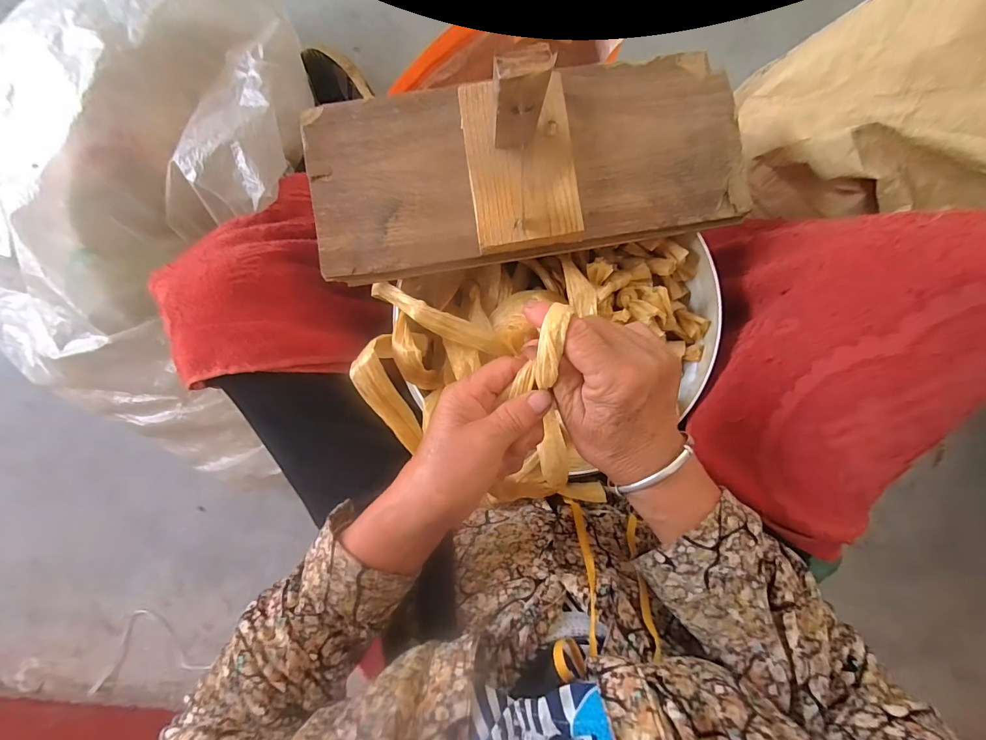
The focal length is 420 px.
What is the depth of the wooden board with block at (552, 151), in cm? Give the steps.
Edge pixels: (310, 194), (737, 123)
Actual size ≈ 33.5 cm
Apparent size = sqrt((737 - 310)^2 + (194 - 123)^2) = 433 px
Distance from the camera = focal length * actual size / apparent size = 420 * 33.5 / 433 = 32.5 cm
